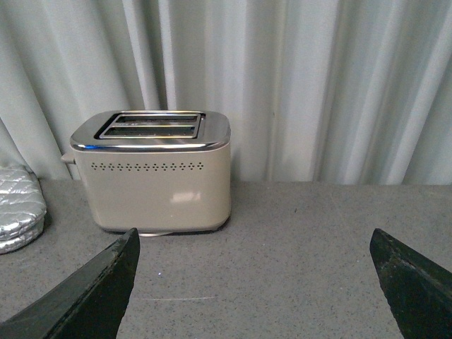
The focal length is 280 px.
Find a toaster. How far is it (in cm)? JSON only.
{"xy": [159, 176], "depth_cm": 42.7}
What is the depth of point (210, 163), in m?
0.42
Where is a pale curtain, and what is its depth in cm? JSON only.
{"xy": [318, 85], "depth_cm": 54.7}
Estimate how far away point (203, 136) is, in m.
0.43
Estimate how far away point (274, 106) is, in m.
0.62
